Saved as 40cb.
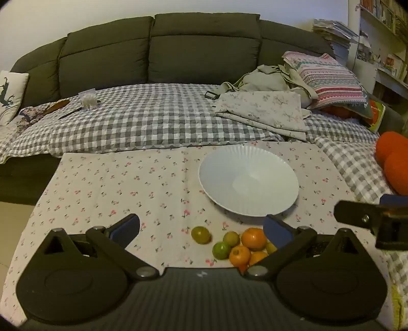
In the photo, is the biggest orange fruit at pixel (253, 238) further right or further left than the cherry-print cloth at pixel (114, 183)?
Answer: right
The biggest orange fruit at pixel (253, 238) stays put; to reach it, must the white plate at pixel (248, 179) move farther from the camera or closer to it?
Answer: closer
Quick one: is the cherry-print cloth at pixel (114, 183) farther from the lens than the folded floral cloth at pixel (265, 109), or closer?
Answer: closer
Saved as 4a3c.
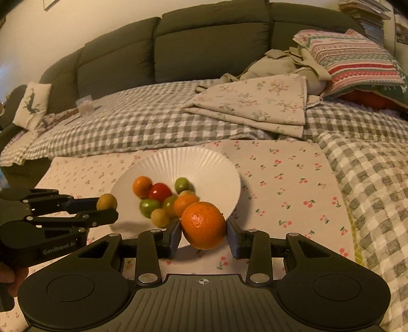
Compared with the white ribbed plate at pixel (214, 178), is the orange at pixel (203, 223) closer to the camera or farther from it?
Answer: closer
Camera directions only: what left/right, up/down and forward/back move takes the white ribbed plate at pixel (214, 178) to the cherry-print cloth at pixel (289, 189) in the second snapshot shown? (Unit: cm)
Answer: right: 11.7 cm / down: 1.8 cm / back: 3.2 cm
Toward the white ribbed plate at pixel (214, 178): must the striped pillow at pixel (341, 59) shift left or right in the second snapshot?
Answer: left
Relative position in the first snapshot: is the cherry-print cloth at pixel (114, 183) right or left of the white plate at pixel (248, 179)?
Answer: left
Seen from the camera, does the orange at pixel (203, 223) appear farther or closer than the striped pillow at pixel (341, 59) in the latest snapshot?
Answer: closer
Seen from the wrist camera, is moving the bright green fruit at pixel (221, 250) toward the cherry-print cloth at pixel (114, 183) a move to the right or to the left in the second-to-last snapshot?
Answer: left
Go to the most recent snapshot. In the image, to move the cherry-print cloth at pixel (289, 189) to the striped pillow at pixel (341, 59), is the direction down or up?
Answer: up
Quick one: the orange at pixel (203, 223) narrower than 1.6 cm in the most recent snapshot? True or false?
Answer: false
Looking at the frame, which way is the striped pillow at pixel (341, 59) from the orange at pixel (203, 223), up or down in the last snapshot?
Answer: up
